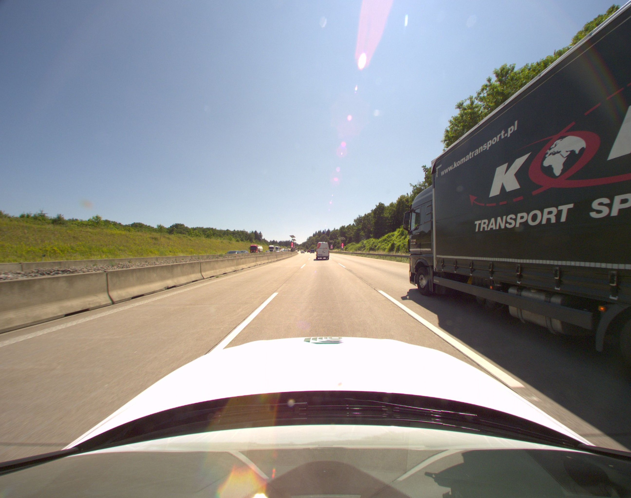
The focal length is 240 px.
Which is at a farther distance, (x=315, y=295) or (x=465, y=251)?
(x=315, y=295)

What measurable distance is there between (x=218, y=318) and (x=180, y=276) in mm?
7109

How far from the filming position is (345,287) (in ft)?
30.7

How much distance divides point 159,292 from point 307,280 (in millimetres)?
6176

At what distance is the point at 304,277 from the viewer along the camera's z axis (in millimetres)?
13317

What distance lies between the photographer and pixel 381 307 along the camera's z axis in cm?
602

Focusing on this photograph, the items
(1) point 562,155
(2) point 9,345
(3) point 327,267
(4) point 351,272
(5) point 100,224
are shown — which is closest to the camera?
(1) point 562,155

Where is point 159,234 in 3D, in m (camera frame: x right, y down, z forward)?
(-37.58, -3.05, 55.28)

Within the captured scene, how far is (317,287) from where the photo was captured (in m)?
9.52

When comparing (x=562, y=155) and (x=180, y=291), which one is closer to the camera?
(x=562, y=155)

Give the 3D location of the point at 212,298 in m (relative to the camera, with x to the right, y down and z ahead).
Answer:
(-3.49, 1.65, 7.69)

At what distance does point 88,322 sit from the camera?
529 centimetres

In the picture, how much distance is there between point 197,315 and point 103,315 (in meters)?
2.59

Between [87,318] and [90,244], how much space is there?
38647mm

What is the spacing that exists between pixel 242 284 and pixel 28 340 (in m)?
7.04

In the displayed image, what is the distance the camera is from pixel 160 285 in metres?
9.61

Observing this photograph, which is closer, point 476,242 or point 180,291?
point 476,242

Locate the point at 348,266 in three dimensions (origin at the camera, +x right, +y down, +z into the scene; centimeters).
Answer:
(257, 167, 2118)

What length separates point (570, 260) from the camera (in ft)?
9.96

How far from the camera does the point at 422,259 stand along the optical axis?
7.69 m

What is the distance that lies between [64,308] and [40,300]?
524 mm

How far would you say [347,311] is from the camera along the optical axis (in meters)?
5.88

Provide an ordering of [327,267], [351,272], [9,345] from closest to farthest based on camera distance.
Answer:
1. [9,345]
2. [351,272]
3. [327,267]
